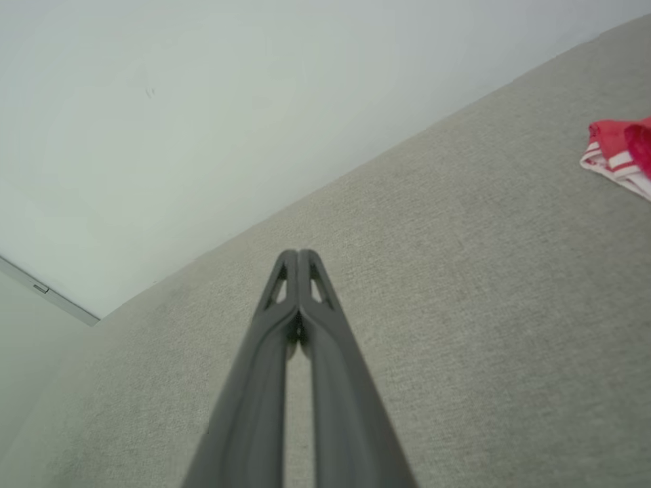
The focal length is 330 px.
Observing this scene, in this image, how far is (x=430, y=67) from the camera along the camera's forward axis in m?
0.541

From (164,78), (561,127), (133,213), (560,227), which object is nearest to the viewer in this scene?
(560,227)

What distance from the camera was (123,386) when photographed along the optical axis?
1.254 ft

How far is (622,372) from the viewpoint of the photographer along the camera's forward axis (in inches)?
6.42

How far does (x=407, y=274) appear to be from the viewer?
26.5 centimetres

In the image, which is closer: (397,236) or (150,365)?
(397,236)

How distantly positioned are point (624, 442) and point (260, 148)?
1.964 feet

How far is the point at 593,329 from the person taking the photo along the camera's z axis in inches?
7.09

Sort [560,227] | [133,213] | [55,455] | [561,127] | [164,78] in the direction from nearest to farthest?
[560,227] → [561,127] → [55,455] → [164,78] → [133,213]

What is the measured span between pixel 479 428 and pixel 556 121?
0.871ft

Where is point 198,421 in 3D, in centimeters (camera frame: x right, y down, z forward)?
(-10.9, 15.3, 27.7)

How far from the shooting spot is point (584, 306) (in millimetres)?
189

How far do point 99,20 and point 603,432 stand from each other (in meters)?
0.743

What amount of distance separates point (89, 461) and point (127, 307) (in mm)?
342

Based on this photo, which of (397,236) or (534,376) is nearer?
(534,376)

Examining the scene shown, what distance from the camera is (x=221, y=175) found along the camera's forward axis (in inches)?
25.77

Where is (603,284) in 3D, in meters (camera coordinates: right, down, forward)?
(0.151, 0.022, 0.192)

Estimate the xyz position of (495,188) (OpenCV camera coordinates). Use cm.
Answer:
(13.7, -4.5, 28.1)

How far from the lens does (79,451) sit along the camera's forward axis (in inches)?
13.44

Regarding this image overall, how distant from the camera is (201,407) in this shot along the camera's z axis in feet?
0.938

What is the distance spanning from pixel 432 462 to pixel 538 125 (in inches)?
11.39

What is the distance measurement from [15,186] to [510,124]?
937mm

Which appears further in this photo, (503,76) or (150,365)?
(503,76)
